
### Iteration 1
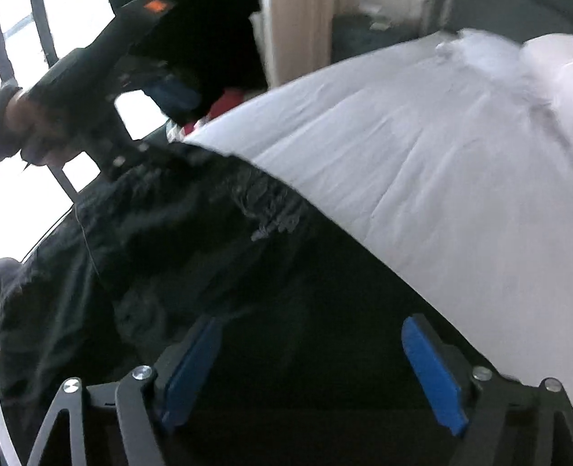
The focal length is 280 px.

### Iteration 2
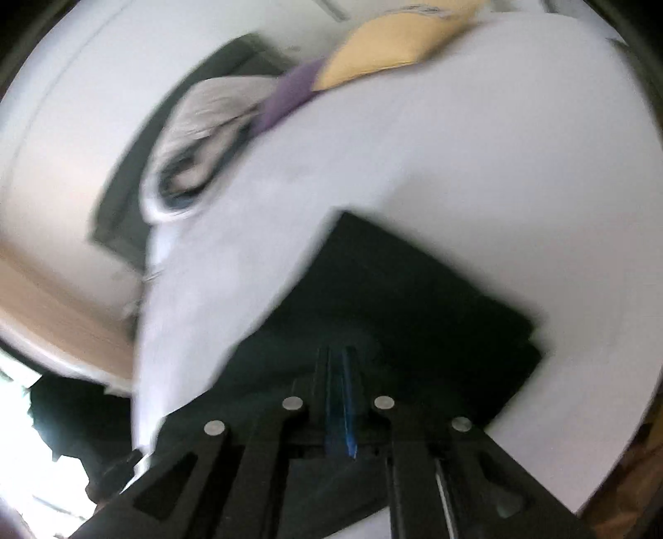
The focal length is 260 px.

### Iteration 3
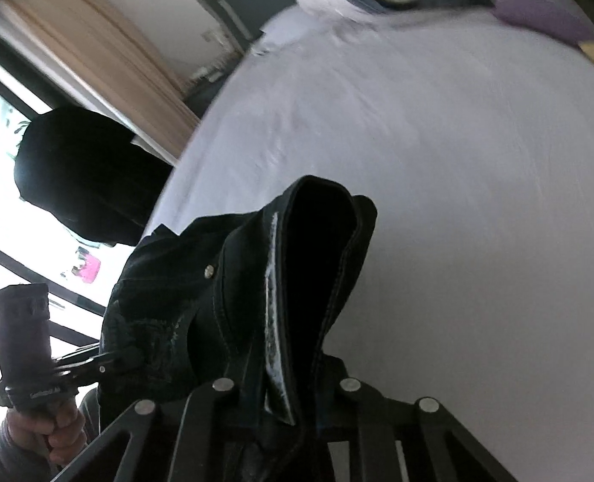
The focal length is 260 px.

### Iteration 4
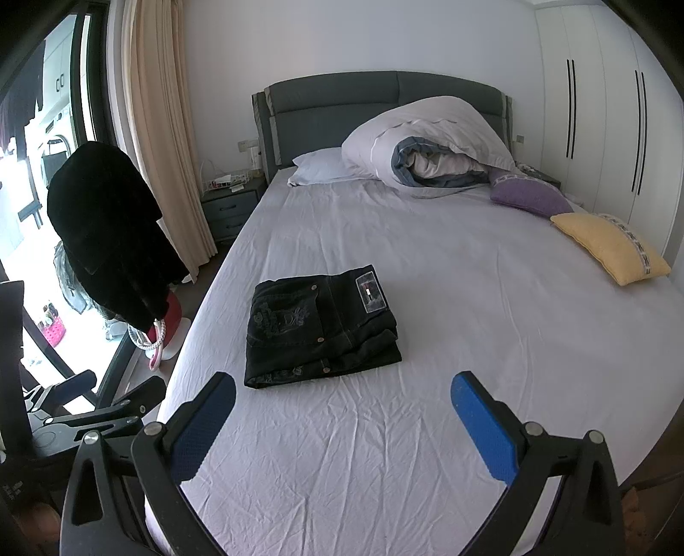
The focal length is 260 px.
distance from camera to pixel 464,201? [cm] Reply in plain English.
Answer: Around 91.9 centimetres.
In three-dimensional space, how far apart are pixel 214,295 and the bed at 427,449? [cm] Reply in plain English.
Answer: Somewhere around 54.4 centimetres.
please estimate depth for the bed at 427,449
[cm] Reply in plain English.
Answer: Roughly 26.9 centimetres.
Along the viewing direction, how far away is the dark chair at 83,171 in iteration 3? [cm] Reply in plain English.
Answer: I'd say 78.9 centimetres.
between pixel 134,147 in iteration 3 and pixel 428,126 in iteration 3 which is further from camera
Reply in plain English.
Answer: Pixel 134,147 in iteration 3 is more distant.
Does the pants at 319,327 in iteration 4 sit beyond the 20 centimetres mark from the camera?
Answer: yep
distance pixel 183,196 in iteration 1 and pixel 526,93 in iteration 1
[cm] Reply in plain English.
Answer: Around 96.8 centimetres.
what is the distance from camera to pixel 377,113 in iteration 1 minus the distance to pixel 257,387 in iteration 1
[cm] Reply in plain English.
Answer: By about 23.2 centimetres.
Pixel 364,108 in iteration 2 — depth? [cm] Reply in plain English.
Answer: 33.4 centimetres.
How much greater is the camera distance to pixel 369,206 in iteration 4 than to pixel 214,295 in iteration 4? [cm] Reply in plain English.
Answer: That's about 35.0 centimetres.
